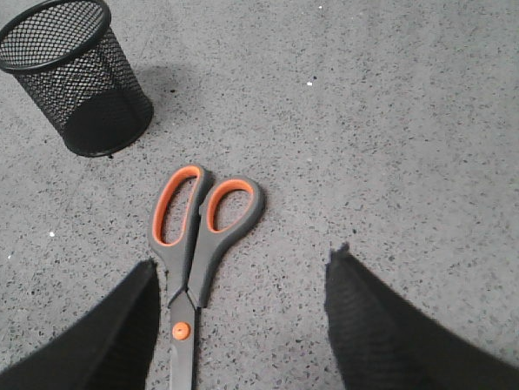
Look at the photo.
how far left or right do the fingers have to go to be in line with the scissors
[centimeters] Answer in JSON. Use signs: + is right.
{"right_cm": -3.2}
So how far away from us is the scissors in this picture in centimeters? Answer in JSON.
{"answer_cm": 27.5}
